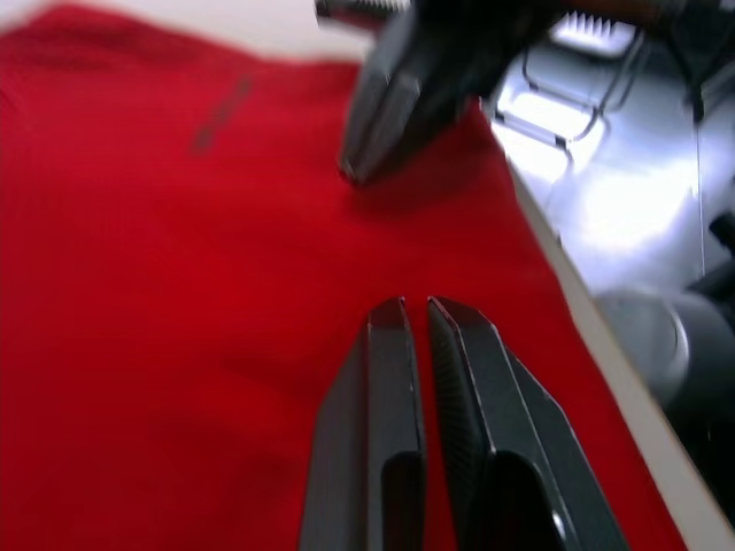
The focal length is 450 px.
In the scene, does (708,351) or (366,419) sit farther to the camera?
(708,351)

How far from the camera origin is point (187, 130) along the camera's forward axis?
16.4 centimetres

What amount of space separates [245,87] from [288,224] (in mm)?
95

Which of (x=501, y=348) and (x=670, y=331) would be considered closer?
(x=501, y=348)

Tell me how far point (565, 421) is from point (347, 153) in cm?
9.2

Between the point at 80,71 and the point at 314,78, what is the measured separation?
0.094 metres

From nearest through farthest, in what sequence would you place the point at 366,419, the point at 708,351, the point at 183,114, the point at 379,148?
the point at 366,419 < the point at 379,148 < the point at 183,114 < the point at 708,351

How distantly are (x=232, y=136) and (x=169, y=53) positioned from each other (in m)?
0.068

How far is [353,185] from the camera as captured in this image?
0.132 meters

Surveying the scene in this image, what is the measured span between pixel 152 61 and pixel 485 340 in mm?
190

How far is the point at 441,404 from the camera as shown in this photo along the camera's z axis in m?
0.075

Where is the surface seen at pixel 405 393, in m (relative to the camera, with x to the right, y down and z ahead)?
(0.005, 0.017, 0.064)

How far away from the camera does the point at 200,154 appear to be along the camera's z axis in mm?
152

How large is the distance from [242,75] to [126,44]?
0.053 m

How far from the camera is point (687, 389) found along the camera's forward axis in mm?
261

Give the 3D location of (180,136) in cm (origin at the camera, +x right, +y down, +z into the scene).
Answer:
(-6.7, -5.0, 16.1)

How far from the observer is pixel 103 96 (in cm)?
17.4

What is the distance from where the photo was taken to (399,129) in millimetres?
122

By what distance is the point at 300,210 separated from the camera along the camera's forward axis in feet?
0.411

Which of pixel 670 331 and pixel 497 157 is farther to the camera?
pixel 670 331

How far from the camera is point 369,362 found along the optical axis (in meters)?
0.068

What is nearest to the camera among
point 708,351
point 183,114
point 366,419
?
point 366,419

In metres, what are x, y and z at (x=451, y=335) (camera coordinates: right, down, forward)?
(0.014, 0.010, 0.075)
